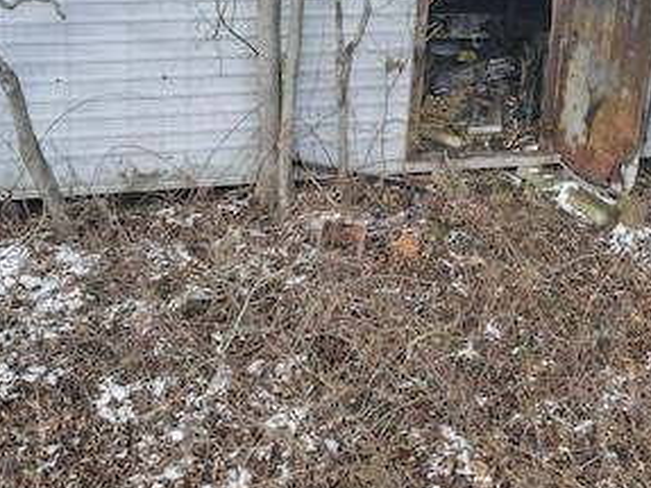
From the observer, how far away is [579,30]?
25.2 ft

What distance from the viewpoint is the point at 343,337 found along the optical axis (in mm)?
5707

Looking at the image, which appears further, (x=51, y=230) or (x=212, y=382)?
(x=51, y=230)

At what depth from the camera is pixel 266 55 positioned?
7061 mm

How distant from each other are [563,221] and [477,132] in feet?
4.58

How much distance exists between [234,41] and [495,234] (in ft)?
7.05

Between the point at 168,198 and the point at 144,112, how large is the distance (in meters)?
0.62

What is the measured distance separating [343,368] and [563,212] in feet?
8.60

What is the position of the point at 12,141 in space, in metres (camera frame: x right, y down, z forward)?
(-1.97, -0.65, 7.11)

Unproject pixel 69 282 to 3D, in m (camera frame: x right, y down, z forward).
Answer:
(-1.44, 0.22, 6.32)

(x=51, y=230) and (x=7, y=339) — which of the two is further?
(x=51, y=230)

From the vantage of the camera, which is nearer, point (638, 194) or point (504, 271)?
point (504, 271)

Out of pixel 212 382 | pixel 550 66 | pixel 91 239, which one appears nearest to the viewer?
pixel 212 382

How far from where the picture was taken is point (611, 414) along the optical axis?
539cm

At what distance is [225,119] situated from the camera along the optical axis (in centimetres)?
748

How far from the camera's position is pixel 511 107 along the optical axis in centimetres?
890

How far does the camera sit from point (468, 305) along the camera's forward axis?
20.1 feet

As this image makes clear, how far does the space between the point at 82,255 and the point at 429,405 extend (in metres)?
2.45

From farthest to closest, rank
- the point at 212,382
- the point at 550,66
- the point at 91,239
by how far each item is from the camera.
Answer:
the point at 550,66 > the point at 91,239 > the point at 212,382

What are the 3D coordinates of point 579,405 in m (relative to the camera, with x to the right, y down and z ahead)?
(1.29, 0.82, 5.46)

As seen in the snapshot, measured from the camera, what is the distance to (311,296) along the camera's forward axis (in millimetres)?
5928

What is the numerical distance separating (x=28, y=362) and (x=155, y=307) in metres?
0.71

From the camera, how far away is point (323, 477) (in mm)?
4977
